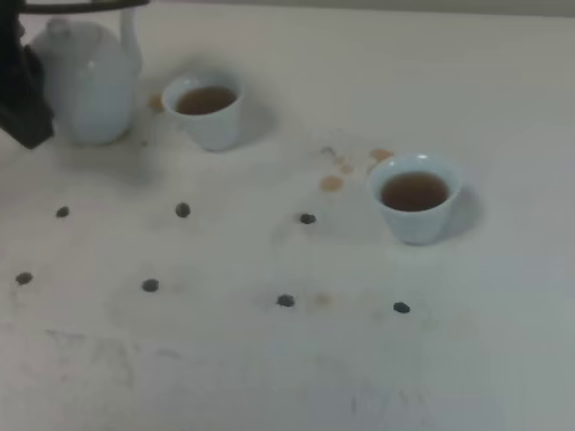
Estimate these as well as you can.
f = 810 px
If a sheet slid horizontally across the camera's lens and covered the teapot before the cup, which side did it come in from, right or left?
left

Suppose an object were set at the exact midpoint of the teapot and the cup. Would it show up left of the teapot in the image?
no

